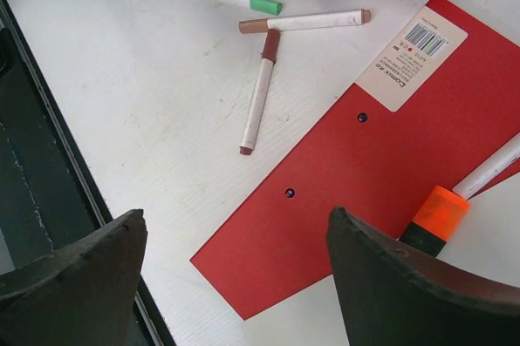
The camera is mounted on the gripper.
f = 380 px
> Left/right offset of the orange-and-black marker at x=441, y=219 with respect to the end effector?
Roughly 0.15 metres to the right for the orange-and-black marker at x=441, y=219.
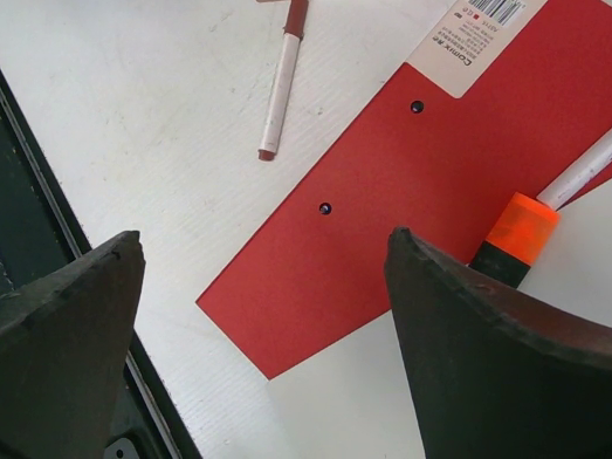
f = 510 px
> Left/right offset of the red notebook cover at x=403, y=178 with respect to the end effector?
Roughly 0.08 metres to the right for the red notebook cover at x=403, y=178.
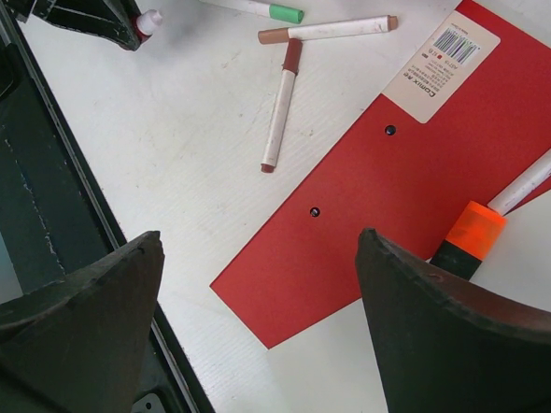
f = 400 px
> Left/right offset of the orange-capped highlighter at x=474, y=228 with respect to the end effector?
Roughly 0.14 metres to the right for the orange-capped highlighter at x=474, y=228.
